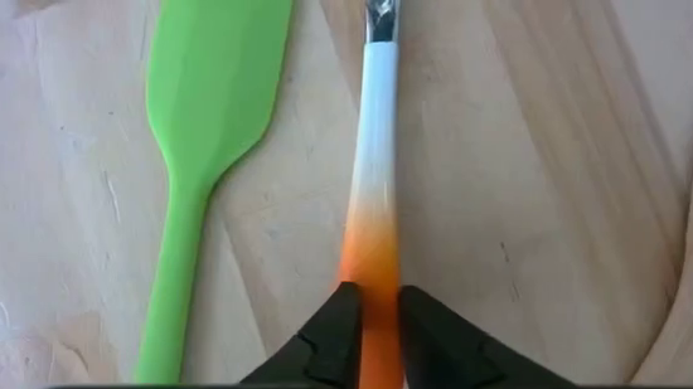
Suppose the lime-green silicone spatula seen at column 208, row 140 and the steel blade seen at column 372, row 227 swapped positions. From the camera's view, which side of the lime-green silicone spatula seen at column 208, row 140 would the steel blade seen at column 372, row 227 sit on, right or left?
left
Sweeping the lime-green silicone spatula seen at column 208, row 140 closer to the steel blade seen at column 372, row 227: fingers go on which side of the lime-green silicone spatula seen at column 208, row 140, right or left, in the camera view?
left
